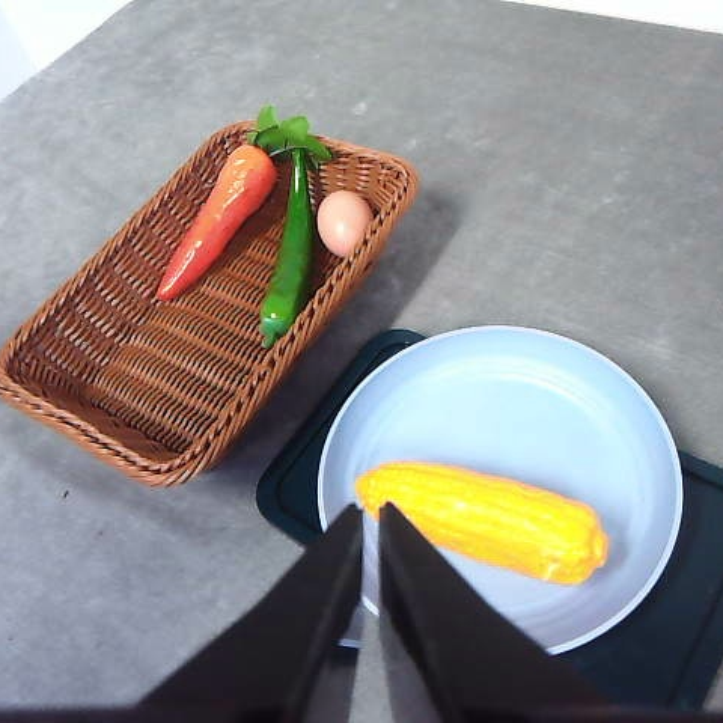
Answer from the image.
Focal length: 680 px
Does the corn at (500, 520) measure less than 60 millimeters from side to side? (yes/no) yes
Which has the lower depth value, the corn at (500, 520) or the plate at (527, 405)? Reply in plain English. Of the corn at (500, 520) and the plate at (527, 405), nearest the camera position is the corn.
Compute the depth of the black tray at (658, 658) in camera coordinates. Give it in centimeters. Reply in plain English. The range from the camera to the black tray at (658, 658) is 33.7 centimeters.
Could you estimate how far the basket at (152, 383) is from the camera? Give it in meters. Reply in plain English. Relative to the camera, the basket at (152, 383) sits at a depth of 0.491 meters.
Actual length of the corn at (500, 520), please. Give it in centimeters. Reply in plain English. The overall length of the corn at (500, 520) works out to 13.6 centimeters.
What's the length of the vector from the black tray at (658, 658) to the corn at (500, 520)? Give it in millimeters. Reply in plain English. A straight line from the black tray at (658, 658) to the corn at (500, 520) would be 101 millimeters long.
